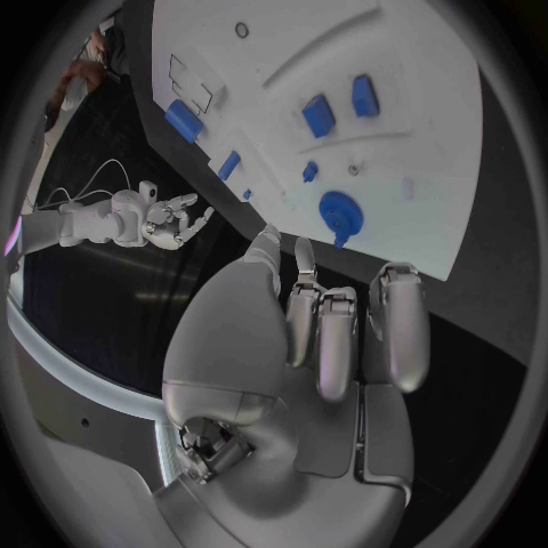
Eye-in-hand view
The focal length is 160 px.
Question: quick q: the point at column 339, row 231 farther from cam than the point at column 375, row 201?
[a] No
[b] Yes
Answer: [b] Yes

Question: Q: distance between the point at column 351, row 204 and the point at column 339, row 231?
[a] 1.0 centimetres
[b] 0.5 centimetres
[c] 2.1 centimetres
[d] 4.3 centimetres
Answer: [d] 4.3 centimetres

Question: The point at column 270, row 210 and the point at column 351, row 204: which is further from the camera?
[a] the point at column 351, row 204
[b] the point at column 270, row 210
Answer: [b] the point at column 270, row 210

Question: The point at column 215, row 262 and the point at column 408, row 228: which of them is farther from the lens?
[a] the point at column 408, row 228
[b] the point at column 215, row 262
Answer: [b] the point at column 215, row 262

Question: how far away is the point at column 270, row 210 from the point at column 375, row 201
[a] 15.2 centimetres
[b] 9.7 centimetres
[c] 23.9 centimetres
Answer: [c] 23.9 centimetres

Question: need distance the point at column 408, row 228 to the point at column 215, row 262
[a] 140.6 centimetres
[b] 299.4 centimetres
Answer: [a] 140.6 centimetres

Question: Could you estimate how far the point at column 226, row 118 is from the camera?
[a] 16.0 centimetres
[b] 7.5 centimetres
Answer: [a] 16.0 centimetres

